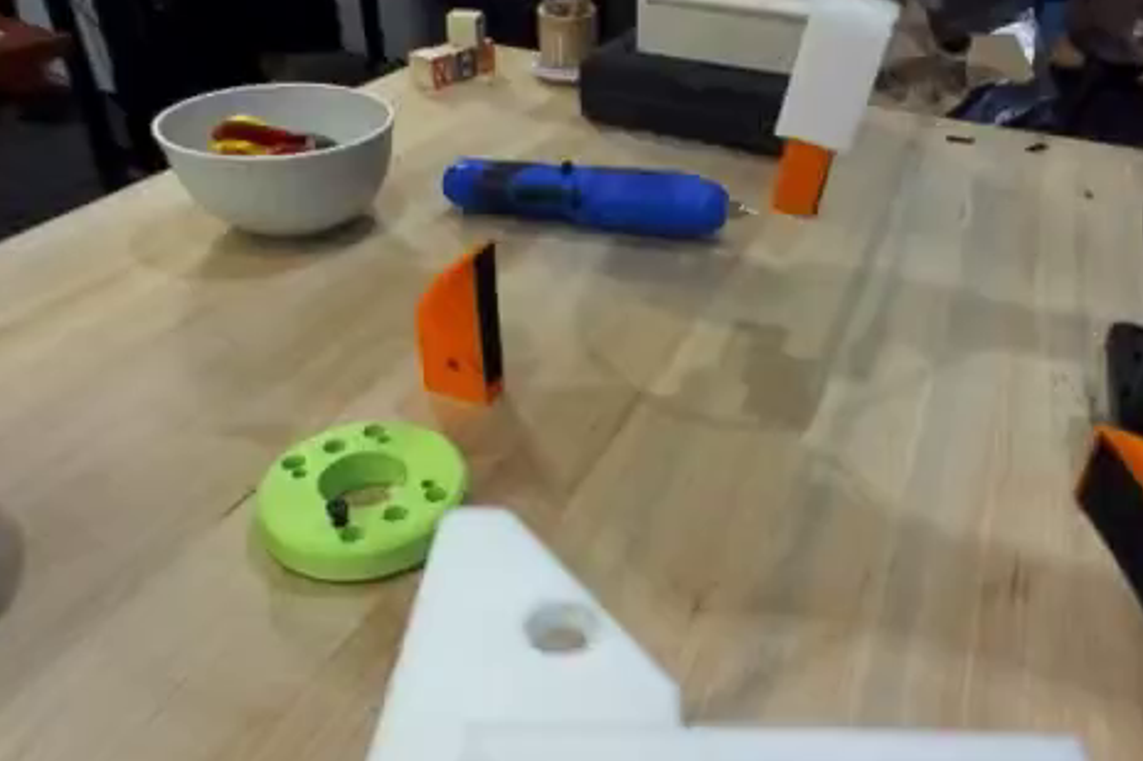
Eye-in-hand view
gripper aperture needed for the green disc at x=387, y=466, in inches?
3.3 in.
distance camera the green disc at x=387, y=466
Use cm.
41.0 cm.
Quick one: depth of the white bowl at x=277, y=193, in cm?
56.4 cm.
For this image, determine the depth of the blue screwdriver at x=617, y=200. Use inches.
24.8 in.
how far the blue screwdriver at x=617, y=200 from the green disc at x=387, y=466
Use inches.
11.6 in.
